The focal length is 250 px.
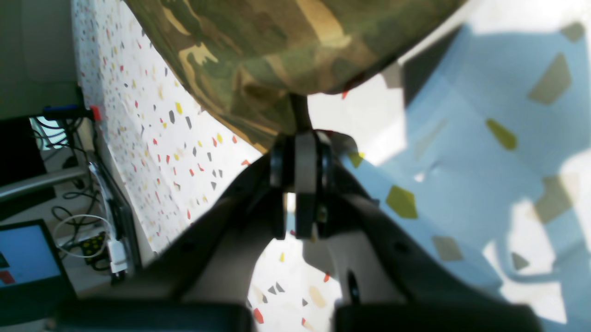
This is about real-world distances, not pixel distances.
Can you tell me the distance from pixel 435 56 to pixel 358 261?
0.244 ft

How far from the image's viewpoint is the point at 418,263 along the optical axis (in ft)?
0.193

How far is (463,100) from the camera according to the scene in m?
0.086

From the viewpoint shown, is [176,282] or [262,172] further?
[262,172]

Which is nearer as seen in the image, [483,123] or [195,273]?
[195,273]

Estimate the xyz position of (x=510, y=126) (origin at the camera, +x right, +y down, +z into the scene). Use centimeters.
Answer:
(6.7, -1.4, 8.0)

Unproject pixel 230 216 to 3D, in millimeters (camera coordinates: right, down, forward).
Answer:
(-20, 14, 73)

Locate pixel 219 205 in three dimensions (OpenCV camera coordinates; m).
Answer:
(-0.025, 0.011, 0.078)

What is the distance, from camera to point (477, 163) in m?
0.089

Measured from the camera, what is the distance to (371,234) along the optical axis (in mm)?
67

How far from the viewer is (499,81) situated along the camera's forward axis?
7.8 centimetres

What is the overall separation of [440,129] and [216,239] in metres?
0.085

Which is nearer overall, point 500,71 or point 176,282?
point 176,282

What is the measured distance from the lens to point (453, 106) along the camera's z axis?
8.8cm

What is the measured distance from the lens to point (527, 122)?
0.252 feet

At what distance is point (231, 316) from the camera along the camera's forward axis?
4.0cm

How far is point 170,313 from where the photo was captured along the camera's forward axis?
0.040 m

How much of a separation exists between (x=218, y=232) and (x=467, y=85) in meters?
0.092

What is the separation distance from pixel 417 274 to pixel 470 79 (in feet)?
0.221

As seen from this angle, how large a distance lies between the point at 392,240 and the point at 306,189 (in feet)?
0.108
